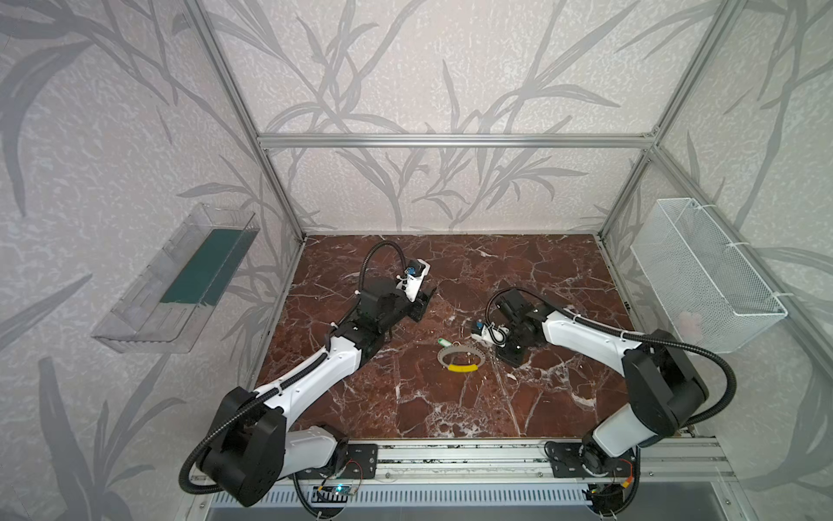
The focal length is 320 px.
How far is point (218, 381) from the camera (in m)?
0.828
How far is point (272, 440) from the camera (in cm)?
41.1
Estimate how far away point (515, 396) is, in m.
0.854
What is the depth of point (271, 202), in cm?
108.6
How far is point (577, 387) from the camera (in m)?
0.872
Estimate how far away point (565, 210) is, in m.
1.217
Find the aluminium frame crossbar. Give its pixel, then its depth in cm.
(266, 140), 95.1 cm
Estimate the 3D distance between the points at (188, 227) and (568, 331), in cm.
84.6
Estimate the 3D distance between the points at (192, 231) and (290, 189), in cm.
42.1
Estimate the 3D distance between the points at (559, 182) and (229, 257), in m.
1.003
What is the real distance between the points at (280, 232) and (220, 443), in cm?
85.8
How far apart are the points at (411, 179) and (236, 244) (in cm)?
58.5
